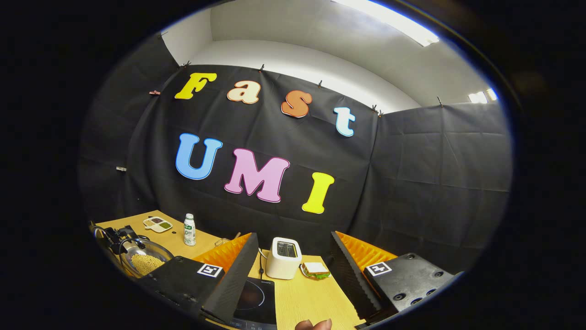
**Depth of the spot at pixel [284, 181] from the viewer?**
91.0 centimetres or so.

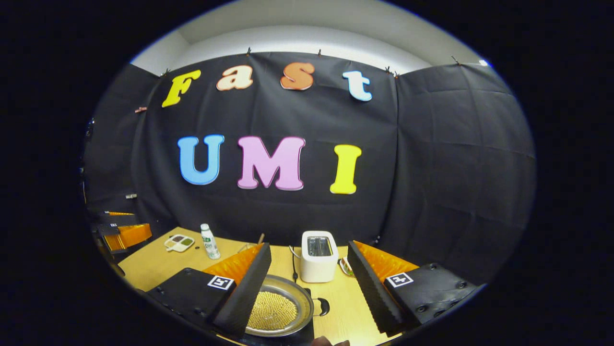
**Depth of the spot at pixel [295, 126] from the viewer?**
78.0 centimetres or so.

